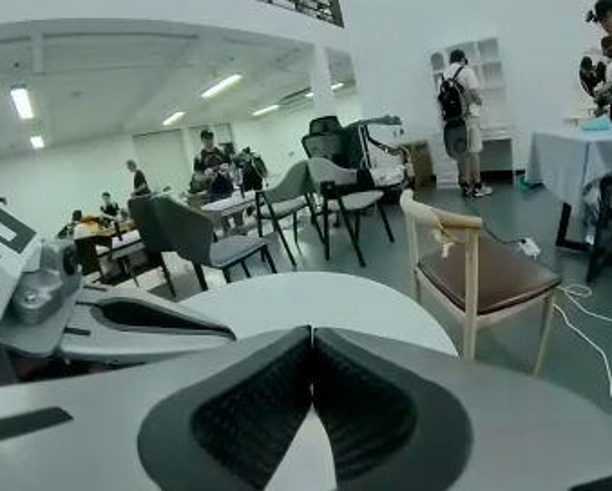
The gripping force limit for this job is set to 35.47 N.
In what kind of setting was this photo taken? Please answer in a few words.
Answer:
A large indoor room.
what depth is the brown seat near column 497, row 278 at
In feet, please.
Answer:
2.5 feet.
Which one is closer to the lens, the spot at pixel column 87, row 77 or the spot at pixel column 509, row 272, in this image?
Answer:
The spot at pixel column 509, row 272.
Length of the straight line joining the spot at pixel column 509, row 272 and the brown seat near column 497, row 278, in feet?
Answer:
0.2 feet.
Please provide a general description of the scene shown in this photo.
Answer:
The photo shows a bright indoor room with white walls, in which several chairs stand around a pale, rounded tabletop. A number of people are visible in the background, some of them near tables, and one stands before a white shelving unit. Dark gripper fingers and grey surfaces occupy the foreground.
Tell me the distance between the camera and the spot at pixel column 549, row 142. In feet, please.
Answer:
3.8 feet.
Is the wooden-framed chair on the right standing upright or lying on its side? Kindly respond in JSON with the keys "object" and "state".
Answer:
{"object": "wooden-framed chair", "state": "upright"}
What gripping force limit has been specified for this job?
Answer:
The specified gripping force limit is 35.47 N.
